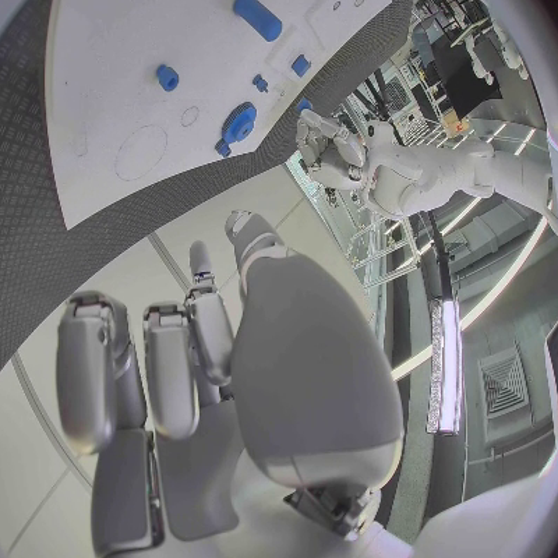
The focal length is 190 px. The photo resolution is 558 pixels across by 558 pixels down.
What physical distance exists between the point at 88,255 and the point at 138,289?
2.692 feet

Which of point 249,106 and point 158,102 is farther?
point 249,106

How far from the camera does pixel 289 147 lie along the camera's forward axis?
0.607 m

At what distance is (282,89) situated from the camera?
0.833ft

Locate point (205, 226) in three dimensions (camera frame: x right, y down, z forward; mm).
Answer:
(-448, -264, 1083)

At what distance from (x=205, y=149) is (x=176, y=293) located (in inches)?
35.51

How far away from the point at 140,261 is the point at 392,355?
9.484 ft

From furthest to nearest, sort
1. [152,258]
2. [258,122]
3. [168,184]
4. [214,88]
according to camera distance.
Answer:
1. [152,258]
2. [258,122]
3. [168,184]
4. [214,88]

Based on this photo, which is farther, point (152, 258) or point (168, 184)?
point (152, 258)

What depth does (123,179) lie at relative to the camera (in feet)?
0.494

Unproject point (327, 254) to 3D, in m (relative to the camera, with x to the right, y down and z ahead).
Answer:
(0.325, -0.131, 1.248)

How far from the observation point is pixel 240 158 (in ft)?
1.278

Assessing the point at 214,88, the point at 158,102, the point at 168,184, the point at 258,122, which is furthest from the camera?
the point at 258,122

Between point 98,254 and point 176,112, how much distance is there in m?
0.209

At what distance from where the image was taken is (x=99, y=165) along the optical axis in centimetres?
10.9

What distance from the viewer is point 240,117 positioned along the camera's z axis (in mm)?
226

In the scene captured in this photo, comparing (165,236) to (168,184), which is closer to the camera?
(168,184)

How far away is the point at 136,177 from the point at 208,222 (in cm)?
97.5

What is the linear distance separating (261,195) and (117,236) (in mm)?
989

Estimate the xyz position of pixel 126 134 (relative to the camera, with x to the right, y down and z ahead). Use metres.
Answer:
(-0.134, -0.109, 0.114)

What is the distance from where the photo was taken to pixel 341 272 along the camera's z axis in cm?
128.2

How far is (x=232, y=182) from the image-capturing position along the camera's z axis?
0.471 metres

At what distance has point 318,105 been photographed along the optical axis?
0.435m
